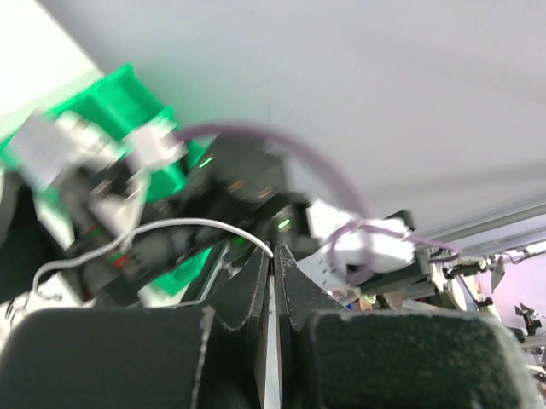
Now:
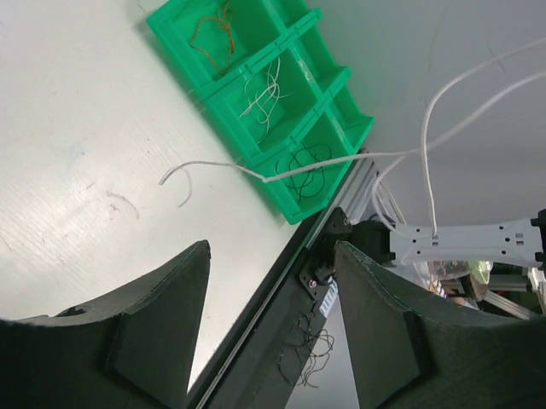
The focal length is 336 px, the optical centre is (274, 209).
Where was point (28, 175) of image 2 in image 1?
out of view
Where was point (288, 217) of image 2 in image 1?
[169, 291]
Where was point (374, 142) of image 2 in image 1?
hidden
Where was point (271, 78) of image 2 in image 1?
hidden
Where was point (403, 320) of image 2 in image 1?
on the gripper
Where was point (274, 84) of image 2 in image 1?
hidden
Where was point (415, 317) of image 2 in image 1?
on the gripper
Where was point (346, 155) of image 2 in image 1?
hidden
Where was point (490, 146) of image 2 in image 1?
[337, 192]
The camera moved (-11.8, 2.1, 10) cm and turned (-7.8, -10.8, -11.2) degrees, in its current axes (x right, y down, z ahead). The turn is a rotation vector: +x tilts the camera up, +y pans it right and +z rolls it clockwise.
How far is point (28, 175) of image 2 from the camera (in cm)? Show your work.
Match in image 1: out of view, so can't triangulate
Depth by eye ≈ 33.2 cm
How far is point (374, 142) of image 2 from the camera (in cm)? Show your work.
Match in image 1: hidden, so can't triangulate
Depth by eye ≈ 80.5 cm
